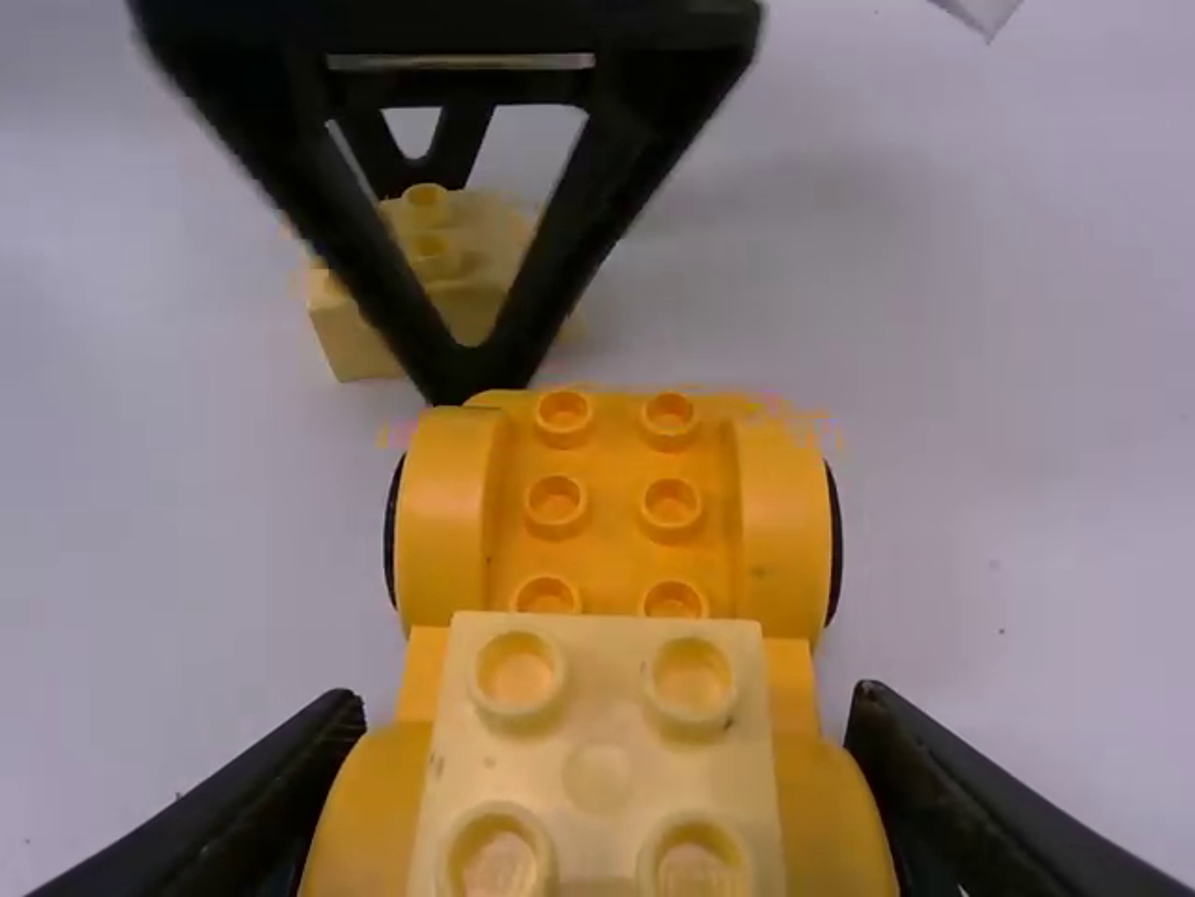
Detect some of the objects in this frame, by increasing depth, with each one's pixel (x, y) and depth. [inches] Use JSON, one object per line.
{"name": "light yellow toy block", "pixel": [570, 755], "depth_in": 2.6}
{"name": "light yellow toy block", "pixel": [572, 499], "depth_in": 4.0}

